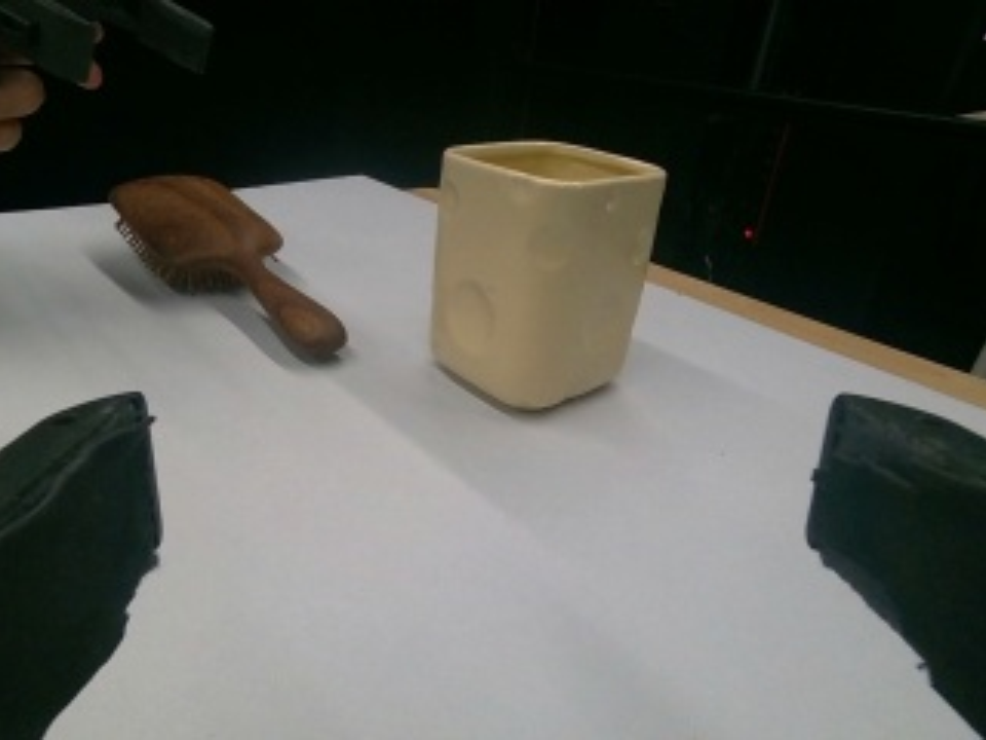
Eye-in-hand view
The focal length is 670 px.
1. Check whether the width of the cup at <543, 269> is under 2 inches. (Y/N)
N
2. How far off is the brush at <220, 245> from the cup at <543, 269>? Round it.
9 inches
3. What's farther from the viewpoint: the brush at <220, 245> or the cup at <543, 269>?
The brush
